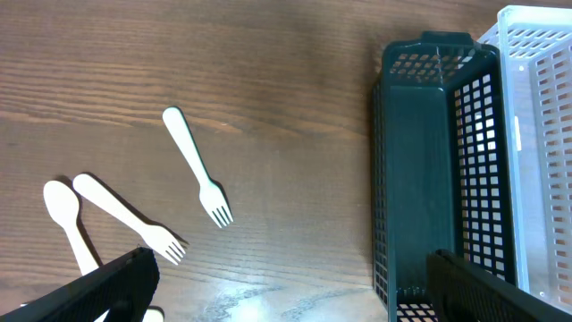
[request] For this image, determine the depth of pixel (523, 40).
[1] 28.5 in
[2] 6.6 in
[3] 13.7 in
[reply] [3] 13.7 in
[request] Estimate the distance from the camera to pixel (22, 68).
[1] 14.2 in
[2] 3.0 in
[3] 8.5 in
[4] 5.1 in
[reply] [1] 14.2 in
[request] Report the depth value at pixel (516, 43).
[1] 14.0 in
[2] 6.9 in
[reply] [1] 14.0 in
[request] How far is pixel (379, 171) from me, looking through this camera?
[1] 12.9 in
[2] 3.3 in
[3] 25.5 in
[4] 6.5 in
[reply] [1] 12.9 in
[request] How far is pixel (63, 97) from where the picture was taken?
[1] 14.1 in
[2] 25.1 in
[reply] [1] 14.1 in
